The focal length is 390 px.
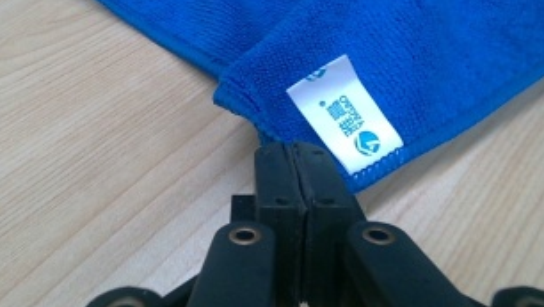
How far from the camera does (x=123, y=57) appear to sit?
17.0 cm

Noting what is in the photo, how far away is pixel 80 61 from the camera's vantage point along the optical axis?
17.1cm

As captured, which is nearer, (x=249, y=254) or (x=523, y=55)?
(x=249, y=254)

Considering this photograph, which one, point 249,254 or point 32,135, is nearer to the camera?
point 249,254

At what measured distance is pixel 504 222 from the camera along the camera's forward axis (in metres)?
0.13

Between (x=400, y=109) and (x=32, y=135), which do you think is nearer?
(x=400, y=109)

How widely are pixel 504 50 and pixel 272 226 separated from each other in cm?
11.9

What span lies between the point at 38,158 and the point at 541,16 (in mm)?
199

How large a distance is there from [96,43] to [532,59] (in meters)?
0.18

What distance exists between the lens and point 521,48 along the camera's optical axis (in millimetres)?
145

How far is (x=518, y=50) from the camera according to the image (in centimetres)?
14.5

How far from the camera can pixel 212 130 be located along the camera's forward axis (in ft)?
0.50

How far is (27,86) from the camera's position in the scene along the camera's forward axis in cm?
16.5

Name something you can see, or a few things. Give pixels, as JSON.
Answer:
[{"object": "white label", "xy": [345, 116]}]

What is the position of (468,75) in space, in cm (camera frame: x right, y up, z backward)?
(6.8, 2.7, -13.8)

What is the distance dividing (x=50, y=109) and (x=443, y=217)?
0.523 ft

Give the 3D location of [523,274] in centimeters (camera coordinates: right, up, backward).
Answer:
(7.8, -3.8, -12.4)

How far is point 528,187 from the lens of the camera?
0.14 meters
